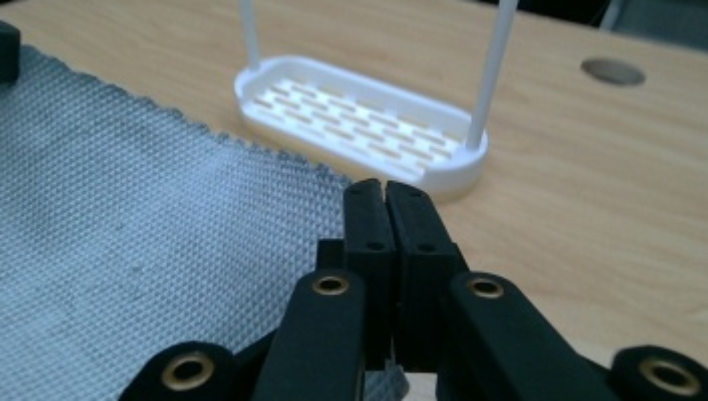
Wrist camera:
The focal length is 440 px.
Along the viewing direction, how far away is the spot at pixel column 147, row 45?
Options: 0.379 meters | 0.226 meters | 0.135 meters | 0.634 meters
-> 0.379 meters
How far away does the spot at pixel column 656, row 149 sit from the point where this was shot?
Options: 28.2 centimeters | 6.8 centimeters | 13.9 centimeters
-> 28.2 centimeters
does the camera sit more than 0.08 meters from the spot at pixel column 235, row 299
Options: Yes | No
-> Yes
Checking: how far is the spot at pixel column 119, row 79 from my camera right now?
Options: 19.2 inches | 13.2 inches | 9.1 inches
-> 13.2 inches
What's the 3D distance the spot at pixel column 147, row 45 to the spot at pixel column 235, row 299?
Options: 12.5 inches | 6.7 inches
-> 12.5 inches
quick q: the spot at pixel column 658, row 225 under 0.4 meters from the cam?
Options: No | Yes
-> Yes
